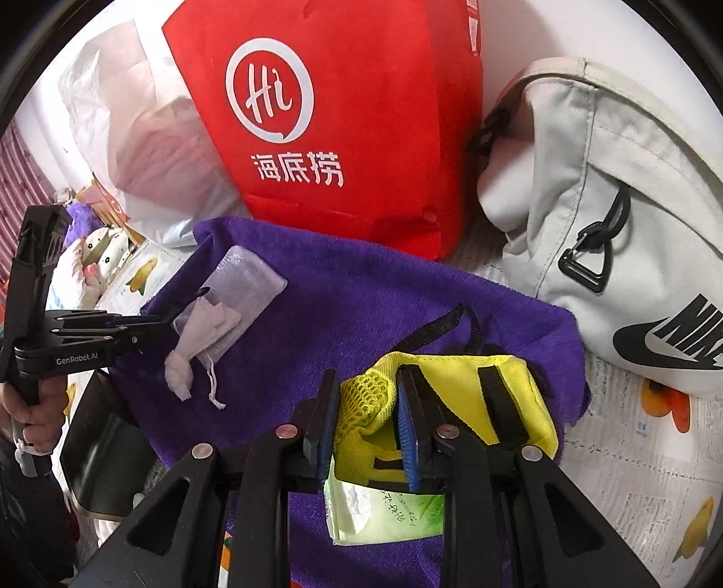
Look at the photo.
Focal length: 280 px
Prompt: depth from camera for the tissue pack located at [384, 511]
(in cm)
Response: 10.8

Prompt: depth from camera for the spot at pixel [563, 405]
(in cm)
Response: 11.6

Prompt: depth from camera for the spot at pixel [395, 523]
(in cm)
Response: 10.4

Prompt: depth from camera for the spot at pixel [236, 159]
(in cm)
Response: 21.4

